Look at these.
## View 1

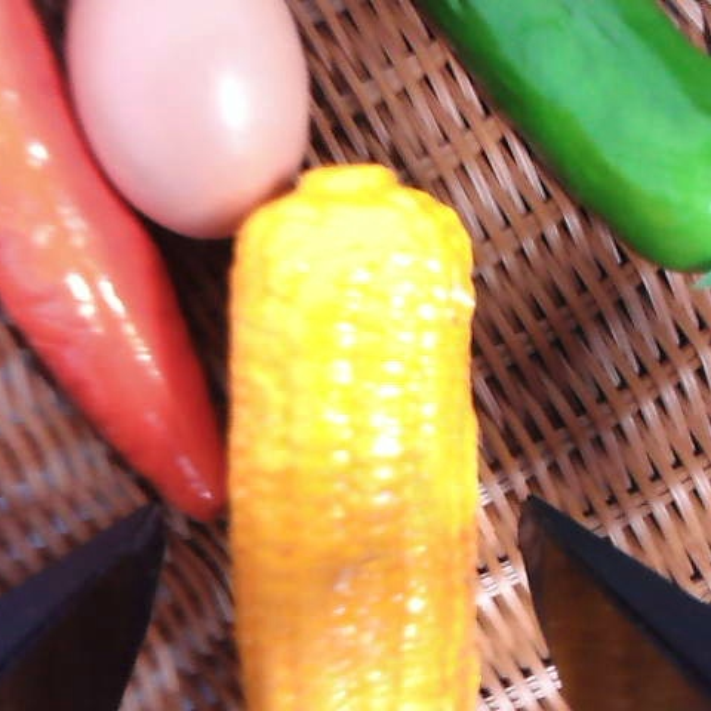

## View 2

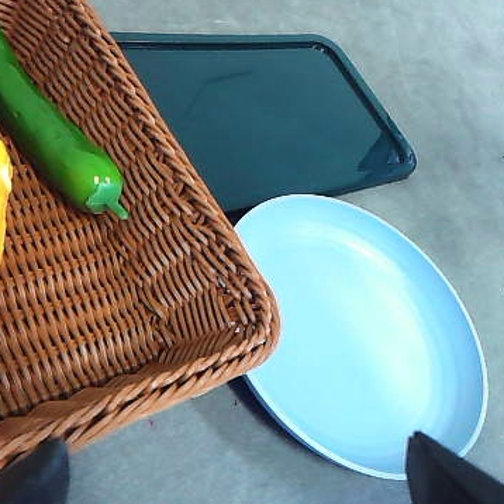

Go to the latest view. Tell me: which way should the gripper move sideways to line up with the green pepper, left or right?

left

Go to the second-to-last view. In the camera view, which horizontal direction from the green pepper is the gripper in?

left

